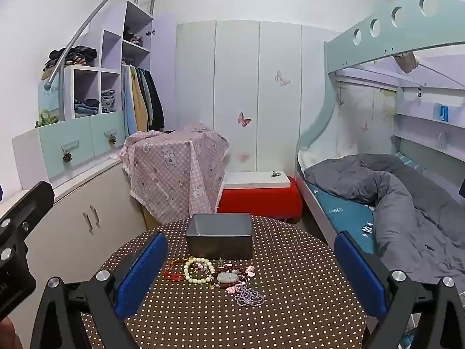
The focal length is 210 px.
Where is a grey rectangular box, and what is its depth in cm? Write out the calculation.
Pixel: (214, 236)
Opposite edges: (185, 236), (252, 236)
Size in pixels = 252 - 185 = 67 px
True size: about 14.2 cm
Distance from the camera = focal length * true size / size in pixels = 210 * 14.2 / 67 = 44.5 cm
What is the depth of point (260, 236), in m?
0.518
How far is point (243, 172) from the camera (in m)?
1.946
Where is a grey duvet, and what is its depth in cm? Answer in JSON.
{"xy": [421, 233], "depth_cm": 69.5}
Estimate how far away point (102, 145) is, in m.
1.007
